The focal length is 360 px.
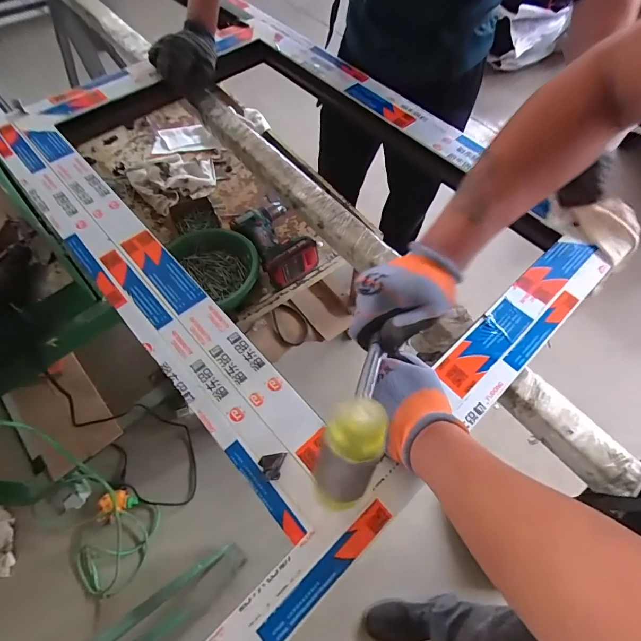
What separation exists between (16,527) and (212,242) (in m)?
1.106

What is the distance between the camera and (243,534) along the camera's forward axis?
1.162 metres

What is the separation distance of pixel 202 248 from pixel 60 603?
3.614 feet

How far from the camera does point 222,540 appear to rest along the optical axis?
3.724 ft

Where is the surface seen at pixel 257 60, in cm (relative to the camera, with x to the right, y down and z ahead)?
(-14.8, -61.2, 85.6)

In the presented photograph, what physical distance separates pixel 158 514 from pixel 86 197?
961mm

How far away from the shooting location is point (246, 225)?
0.867 meters

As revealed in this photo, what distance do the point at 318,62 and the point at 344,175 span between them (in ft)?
1.929

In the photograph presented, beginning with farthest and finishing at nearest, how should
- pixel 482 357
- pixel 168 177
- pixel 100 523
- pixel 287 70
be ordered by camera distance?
pixel 100 523
pixel 168 177
pixel 287 70
pixel 482 357

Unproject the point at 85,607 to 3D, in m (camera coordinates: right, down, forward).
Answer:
(-0.671, 0.818, 1.037)

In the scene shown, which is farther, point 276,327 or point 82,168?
point 276,327

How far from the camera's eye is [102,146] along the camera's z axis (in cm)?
108.3

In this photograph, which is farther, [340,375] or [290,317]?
[340,375]

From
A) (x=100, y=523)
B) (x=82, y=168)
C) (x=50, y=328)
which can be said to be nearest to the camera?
(x=82, y=168)

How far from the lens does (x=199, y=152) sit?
1.064 meters

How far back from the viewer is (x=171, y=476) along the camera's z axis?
49.40 inches

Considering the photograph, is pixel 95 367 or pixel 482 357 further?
pixel 95 367

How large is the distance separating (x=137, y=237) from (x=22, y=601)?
3.939 feet

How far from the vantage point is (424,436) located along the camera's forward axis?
0.351m

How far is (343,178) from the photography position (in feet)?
4.477

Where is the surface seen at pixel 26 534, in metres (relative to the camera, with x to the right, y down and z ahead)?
(-0.906, 0.660, 1.121)

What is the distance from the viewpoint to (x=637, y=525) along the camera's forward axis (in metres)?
0.382

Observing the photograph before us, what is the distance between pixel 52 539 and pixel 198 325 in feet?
3.779
